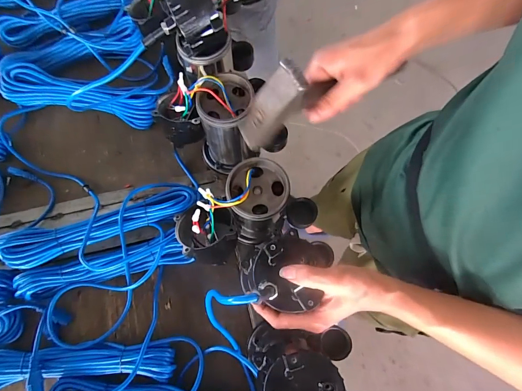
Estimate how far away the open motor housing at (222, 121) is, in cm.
53.1
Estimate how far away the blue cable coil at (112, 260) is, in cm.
56.3
